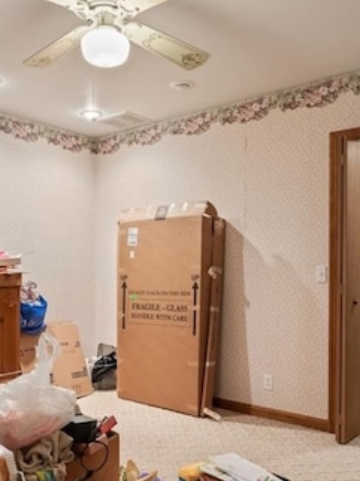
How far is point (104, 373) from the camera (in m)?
4.809
